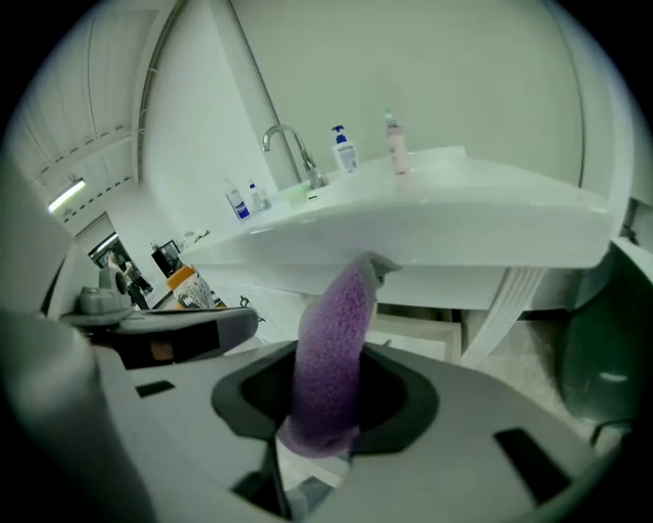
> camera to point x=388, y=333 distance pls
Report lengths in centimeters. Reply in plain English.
Point x=388, y=333 has a depth from the camera of 28.5 centimeters.
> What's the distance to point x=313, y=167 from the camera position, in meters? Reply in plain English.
From the viewpoint of this photo, point x=313, y=167 is 0.485 meters away.
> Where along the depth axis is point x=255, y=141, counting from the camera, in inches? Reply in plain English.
The camera sees point x=255, y=141 at a depth of 22.7 inches.
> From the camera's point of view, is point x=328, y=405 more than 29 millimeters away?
Yep.
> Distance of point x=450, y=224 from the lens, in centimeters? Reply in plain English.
The distance between the lens and point x=450, y=224 is 7.7 centimeters.
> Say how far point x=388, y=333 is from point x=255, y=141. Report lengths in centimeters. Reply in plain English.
distance from point x=388, y=333 to point x=255, y=141 is roughly 90.6 centimeters
